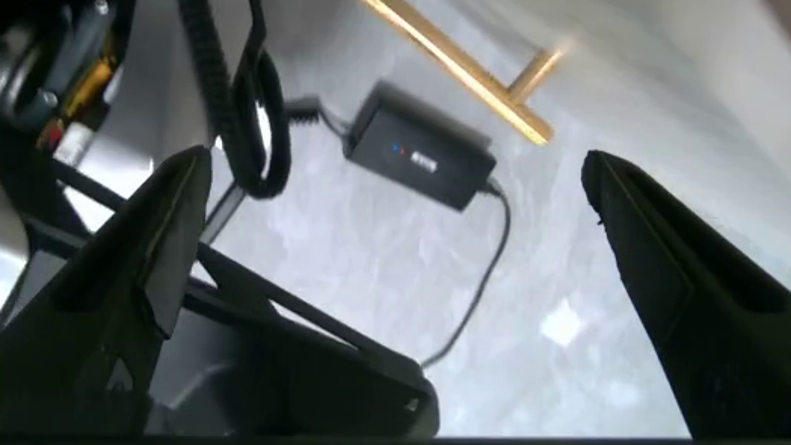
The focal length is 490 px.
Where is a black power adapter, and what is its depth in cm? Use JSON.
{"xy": [405, 144], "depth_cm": 78.3}
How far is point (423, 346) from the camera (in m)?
1.08
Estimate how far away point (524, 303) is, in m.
1.02
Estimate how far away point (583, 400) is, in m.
1.23
